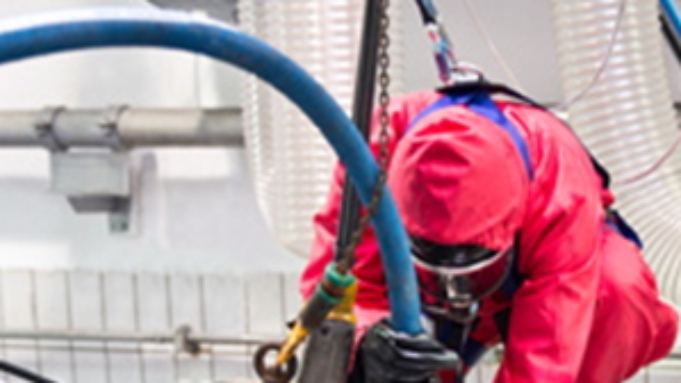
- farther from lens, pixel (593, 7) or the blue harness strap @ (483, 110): pixel (593, 7)
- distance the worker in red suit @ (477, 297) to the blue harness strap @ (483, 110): 1.2 feet
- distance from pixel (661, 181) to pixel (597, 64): 1.3 feet
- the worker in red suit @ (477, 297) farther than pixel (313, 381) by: 1.7 feet
